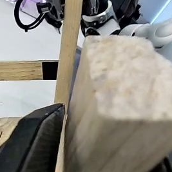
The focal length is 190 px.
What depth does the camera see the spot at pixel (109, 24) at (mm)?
418
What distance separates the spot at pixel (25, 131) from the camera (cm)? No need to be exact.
7
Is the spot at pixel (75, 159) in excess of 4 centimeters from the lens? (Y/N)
Y.
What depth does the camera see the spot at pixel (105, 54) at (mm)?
69
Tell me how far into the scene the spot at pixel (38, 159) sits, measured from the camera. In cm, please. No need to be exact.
6
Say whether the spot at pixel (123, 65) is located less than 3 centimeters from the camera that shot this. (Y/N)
N.
